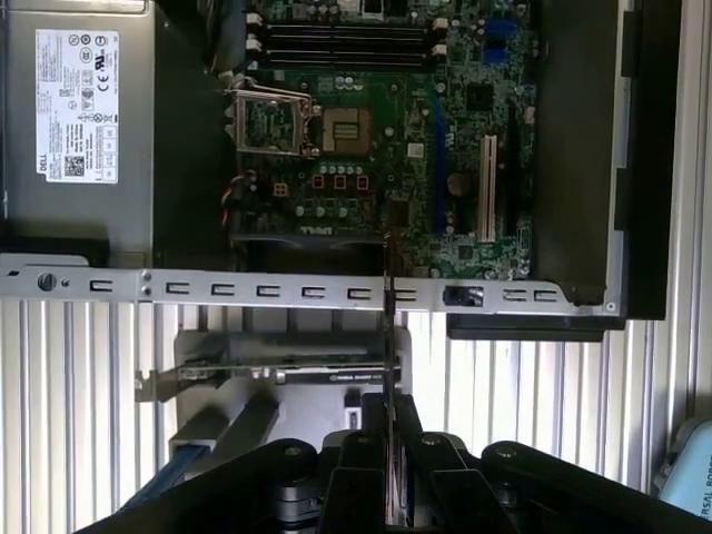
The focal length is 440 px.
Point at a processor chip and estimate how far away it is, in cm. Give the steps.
Position in the image: (347, 125)
Edge pixels: (323, 132), (371, 132)
Apparent span = 371 - 323 = 48 px
Actual span ~ 4.0 cm
Depth = focal length * actual span / apparent span = 440 * 4.0 / 48 = 36.7 cm
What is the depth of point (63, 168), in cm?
22.6
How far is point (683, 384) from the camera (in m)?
0.39
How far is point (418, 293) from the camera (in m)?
0.21
